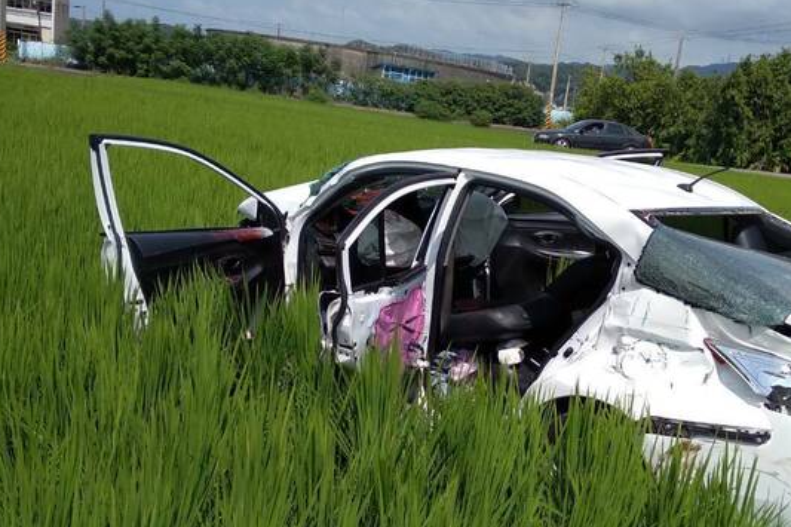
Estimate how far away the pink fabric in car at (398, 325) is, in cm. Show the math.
Edge pixels: (410, 288), (407, 365)
True size ≈ 32.6 cm
Size in pixels = √((410 − 407)² + (365 − 288)²) = 77 px
Focal length ≈ 870 px
Depth = focal length × true size ÷ size in pixels = 870 × 32.6 ÷ 77 = 368.3 cm
